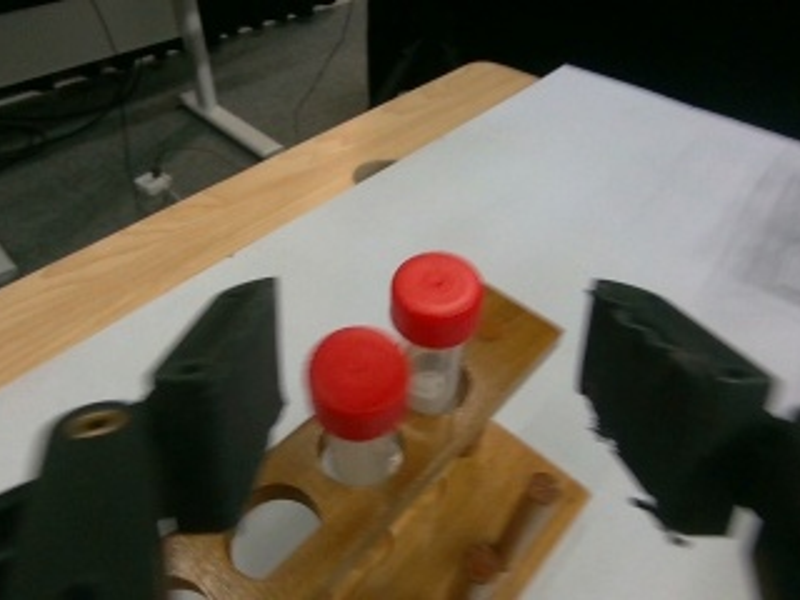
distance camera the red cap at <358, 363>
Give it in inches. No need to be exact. I'd say 4 in.
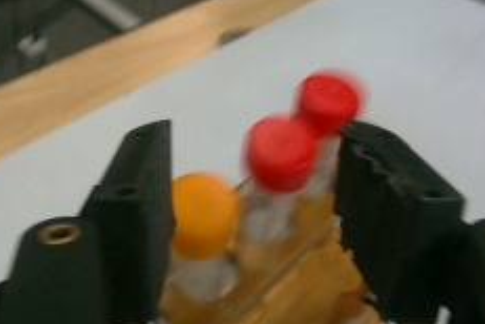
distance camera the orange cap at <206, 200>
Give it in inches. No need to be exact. I'd say 5 in.
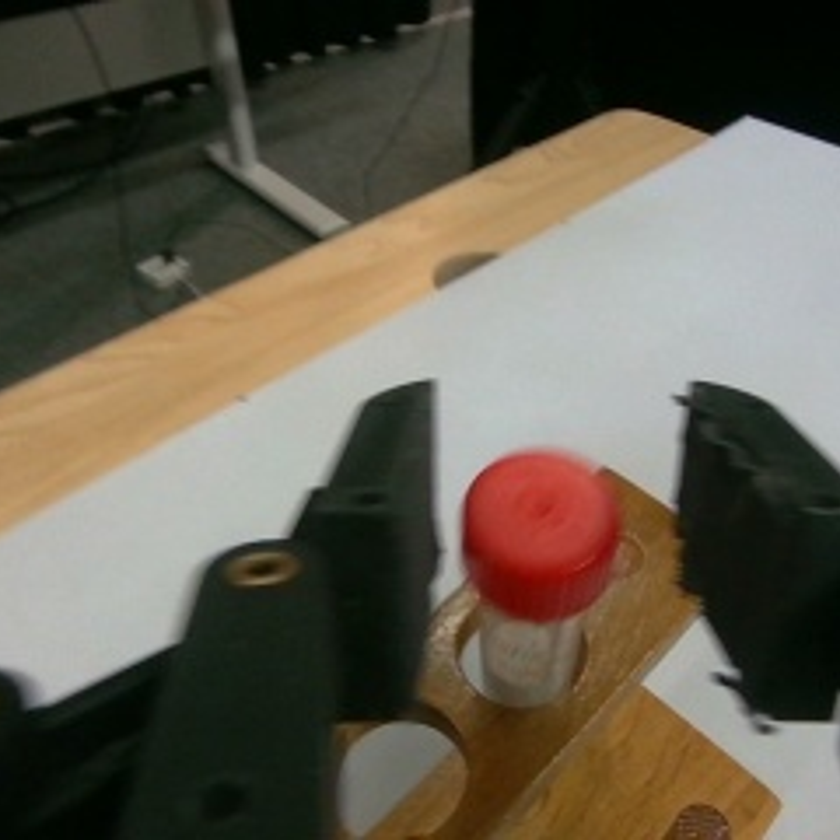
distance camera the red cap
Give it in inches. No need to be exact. I'd say 3 in.
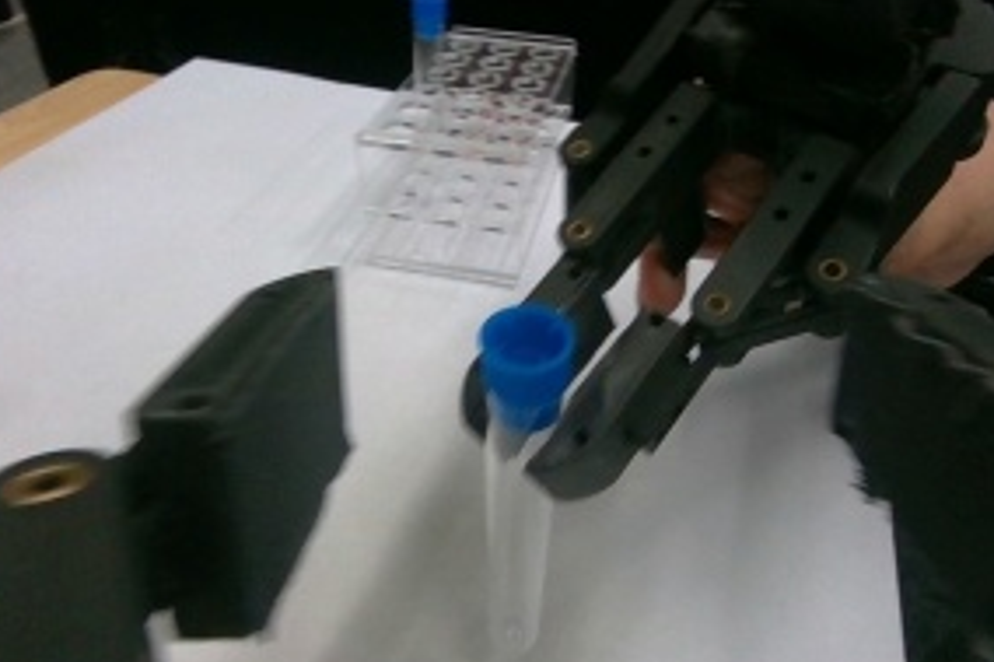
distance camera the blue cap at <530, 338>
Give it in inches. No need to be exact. I'd say 6 in.
